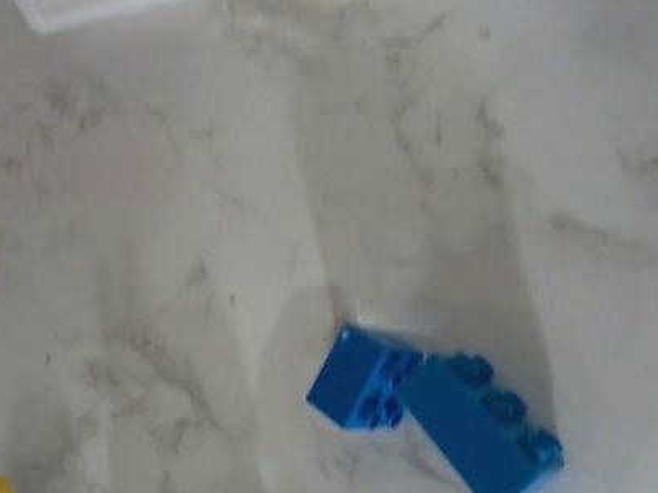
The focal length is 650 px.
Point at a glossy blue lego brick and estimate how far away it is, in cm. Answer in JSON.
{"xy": [473, 419], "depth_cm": 19.3}
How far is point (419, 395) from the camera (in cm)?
20.3
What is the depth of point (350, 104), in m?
0.277
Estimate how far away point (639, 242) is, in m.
0.206
